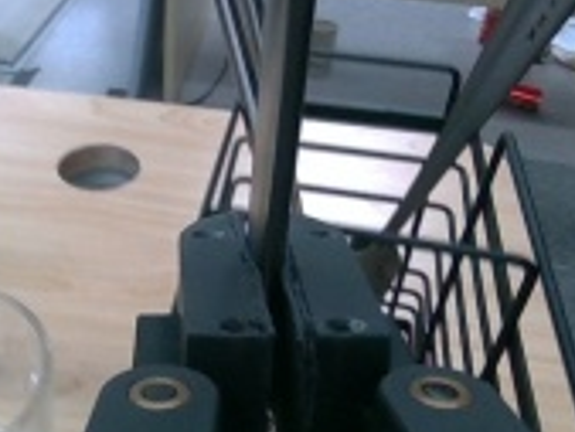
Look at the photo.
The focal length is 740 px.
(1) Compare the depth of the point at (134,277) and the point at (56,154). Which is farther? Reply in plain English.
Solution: The farther one is the point at (56,154).
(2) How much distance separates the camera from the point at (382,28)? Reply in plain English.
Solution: About 231.4 centimetres.
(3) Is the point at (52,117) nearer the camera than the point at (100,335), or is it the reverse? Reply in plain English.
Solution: Looks like the point at (100,335).
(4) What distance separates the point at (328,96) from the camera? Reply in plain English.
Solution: Estimated at 192.5 centimetres.
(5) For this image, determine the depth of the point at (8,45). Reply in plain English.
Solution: 197.5 centimetres, roughly.
